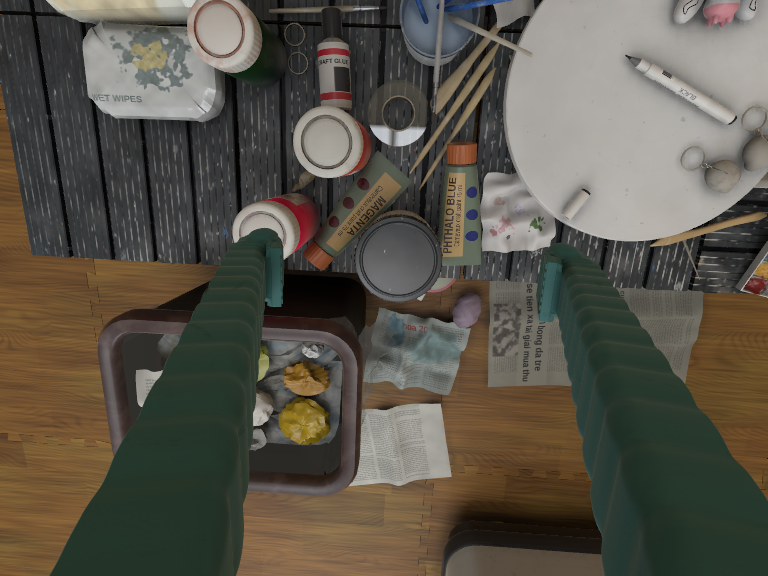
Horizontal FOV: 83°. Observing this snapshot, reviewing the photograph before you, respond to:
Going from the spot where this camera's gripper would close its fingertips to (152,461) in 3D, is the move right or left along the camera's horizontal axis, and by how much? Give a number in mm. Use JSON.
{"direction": "left", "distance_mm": 60}

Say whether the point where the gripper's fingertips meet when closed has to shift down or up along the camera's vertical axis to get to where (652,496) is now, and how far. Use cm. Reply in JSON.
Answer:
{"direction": "down", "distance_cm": 5.0}

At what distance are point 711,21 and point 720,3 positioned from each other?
1.6 cm

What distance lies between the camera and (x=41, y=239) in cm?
57.1

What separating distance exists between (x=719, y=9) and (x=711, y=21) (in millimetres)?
12

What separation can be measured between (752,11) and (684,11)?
61mm

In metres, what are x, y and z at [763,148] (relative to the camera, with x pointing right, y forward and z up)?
(0.372, 0.429, 0.137)

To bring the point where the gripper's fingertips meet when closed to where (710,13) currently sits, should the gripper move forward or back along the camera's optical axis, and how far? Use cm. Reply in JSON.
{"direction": "forward", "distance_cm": 9.7}

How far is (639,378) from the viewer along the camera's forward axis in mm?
120

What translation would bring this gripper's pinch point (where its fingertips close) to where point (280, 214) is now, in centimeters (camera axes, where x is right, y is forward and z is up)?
(-11.6, 11.2, 5.7)

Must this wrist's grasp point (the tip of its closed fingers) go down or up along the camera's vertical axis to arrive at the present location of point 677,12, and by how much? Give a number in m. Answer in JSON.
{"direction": "up", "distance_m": 0.244}

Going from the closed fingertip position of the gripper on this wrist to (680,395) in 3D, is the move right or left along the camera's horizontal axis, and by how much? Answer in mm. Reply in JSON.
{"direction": "right", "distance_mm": 58}

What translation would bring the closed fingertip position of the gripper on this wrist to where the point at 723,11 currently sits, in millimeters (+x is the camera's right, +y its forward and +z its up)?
(287, 91, 236)

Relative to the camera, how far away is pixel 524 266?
0.551m

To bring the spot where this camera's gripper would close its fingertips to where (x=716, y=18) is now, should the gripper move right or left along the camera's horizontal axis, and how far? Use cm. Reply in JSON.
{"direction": "right", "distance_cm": 28.4}

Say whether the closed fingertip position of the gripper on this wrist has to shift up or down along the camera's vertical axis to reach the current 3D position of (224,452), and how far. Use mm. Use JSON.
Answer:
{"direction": "down", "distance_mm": 45}

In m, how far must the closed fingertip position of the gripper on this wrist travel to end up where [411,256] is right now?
0.165

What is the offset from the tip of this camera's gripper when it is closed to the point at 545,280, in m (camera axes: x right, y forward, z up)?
(0.078, -0.042, -0.008)

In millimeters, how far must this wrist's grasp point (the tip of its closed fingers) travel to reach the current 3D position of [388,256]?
167

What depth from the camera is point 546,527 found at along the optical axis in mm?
793
